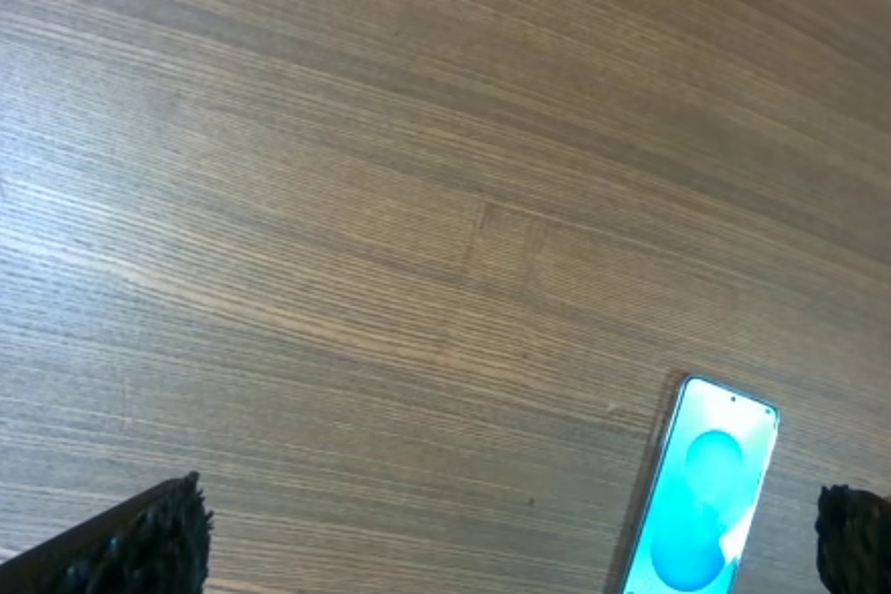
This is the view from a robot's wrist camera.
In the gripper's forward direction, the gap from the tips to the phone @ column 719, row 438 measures 242 mm.
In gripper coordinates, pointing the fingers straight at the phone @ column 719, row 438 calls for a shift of 116 mm to the right and 181 mm down.
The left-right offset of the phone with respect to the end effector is 116 mm to the right.
